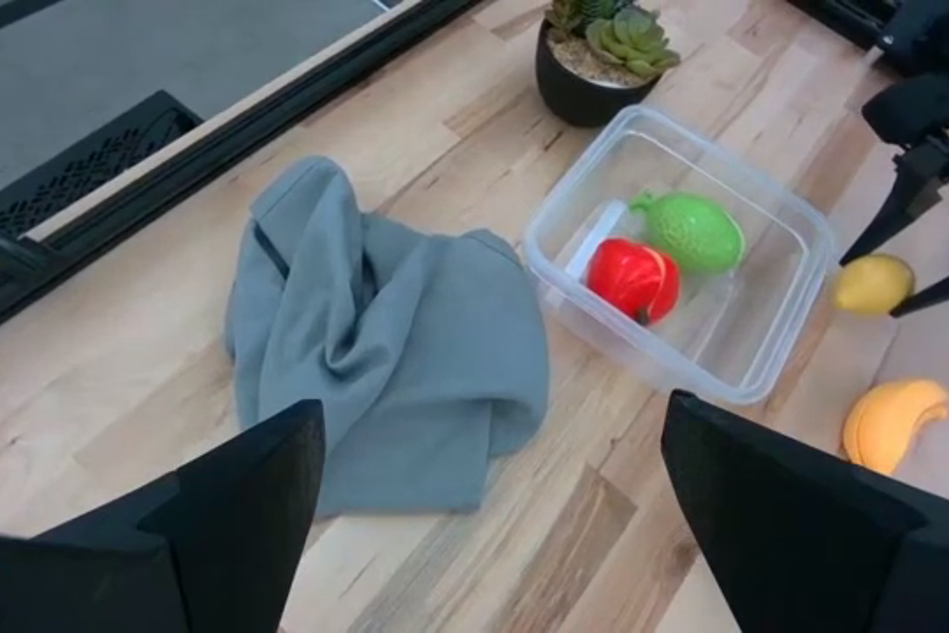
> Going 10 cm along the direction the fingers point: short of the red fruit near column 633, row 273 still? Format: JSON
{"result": true}
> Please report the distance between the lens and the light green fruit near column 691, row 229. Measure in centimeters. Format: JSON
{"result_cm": 39.6}
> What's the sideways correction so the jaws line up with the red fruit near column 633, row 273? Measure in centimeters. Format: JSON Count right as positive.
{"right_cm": 11.1}
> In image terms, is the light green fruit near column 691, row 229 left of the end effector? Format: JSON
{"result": false}
